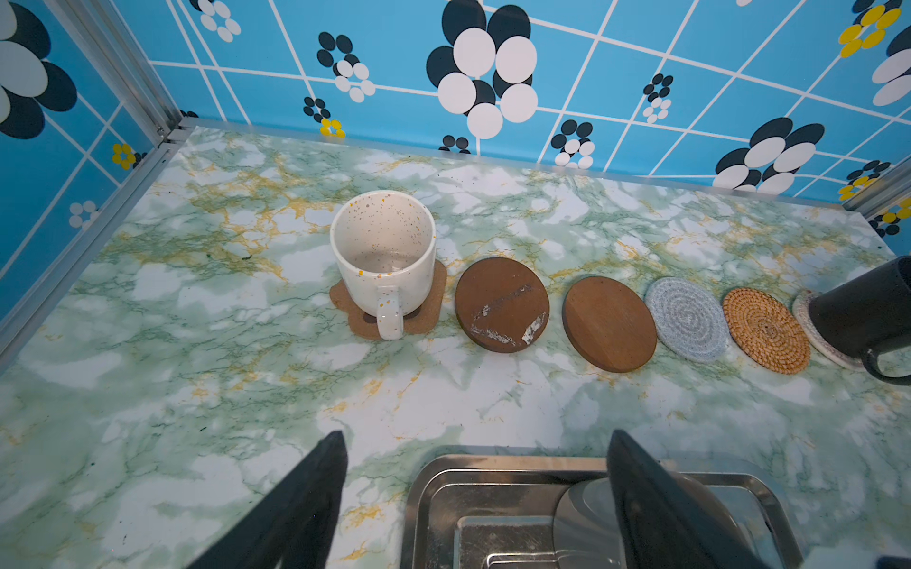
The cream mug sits 0.274 m from the gripper's fingertips.
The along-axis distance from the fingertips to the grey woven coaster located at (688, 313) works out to 0.263 m.
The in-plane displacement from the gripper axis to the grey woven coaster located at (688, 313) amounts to 0.266 m right and 0.141 m down.
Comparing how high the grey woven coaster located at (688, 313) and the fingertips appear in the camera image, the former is higher.
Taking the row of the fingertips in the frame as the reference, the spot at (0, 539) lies below it.
